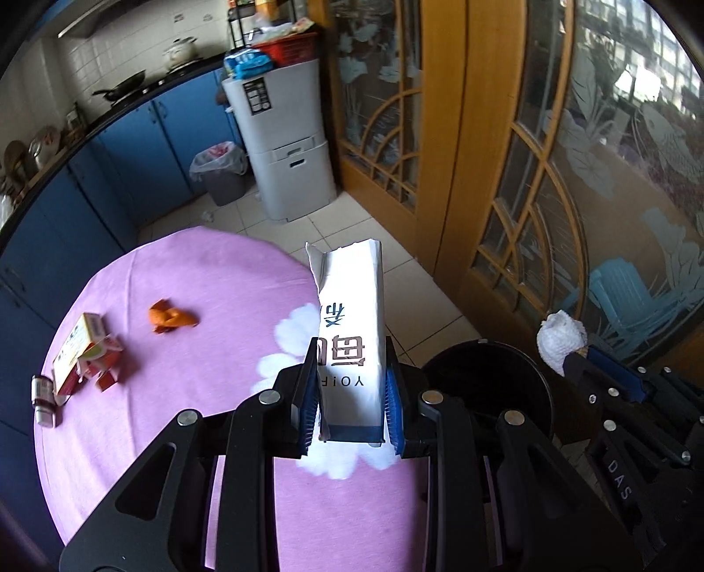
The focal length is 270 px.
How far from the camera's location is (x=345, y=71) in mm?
765

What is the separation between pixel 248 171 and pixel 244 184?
8.3 cm

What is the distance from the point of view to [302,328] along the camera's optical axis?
211 millimetres

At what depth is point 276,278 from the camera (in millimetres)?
244

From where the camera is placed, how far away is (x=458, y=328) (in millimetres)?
835

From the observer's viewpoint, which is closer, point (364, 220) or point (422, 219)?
point (422, 219)

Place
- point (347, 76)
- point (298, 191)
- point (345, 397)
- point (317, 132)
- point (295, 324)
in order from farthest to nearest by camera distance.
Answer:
point (298, 191) → point (317, 132) → point (347, 76) → point (295, 324) → point (345, 397)

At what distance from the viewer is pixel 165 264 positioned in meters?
0.272

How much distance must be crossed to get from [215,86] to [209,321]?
147.6cm

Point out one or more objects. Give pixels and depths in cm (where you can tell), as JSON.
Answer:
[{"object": "table", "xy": [198, 273], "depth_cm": 25.8}, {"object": "white carton", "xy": [352, 326], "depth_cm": 10.1}, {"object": "vial", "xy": [43, 396]}]

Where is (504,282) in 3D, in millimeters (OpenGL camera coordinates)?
(393, 3, -621)

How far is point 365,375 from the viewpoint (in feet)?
0.302

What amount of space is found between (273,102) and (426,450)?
1.043m

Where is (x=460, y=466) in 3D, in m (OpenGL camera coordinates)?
(0.026, -0.043, -0.050)

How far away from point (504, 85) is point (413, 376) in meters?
0.538

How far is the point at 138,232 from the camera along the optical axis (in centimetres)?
130.8

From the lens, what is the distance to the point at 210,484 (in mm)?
54

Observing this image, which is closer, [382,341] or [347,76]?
[382,341]
